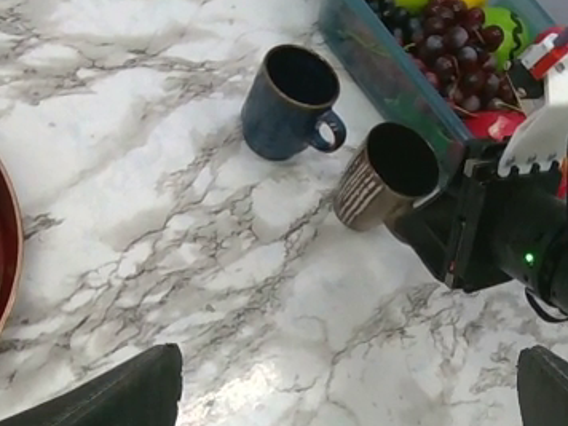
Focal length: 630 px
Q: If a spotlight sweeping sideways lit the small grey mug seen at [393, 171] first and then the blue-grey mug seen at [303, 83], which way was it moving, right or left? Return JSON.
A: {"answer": "left"}
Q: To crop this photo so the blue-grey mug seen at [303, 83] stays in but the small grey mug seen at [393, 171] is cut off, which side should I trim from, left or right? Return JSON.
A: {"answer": "right"}
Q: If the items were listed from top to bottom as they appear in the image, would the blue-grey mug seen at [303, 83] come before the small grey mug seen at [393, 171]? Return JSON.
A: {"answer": "yes"}
